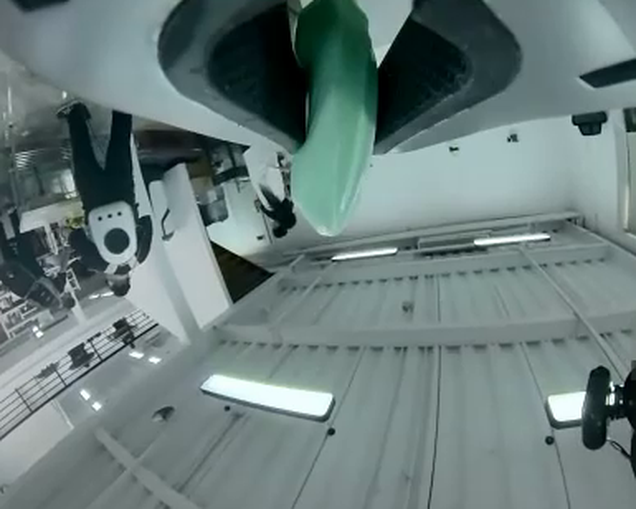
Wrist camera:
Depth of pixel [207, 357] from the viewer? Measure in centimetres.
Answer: 293 centimeters
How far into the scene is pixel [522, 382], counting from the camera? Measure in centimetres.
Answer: 133 centimeters
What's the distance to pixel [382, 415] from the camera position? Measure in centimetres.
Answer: 152 centimeters
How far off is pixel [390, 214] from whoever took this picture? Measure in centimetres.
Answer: 494 centimeters
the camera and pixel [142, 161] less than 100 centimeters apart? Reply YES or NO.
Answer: NO
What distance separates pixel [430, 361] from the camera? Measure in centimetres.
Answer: 188 centimeters
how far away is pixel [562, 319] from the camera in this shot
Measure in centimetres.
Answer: 148 centimeters
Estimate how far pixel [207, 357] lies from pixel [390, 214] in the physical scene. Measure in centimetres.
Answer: 412 centimeters
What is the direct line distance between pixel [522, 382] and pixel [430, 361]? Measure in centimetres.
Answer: 76 centimeters
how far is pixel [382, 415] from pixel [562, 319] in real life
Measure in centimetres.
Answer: 169 centimeters
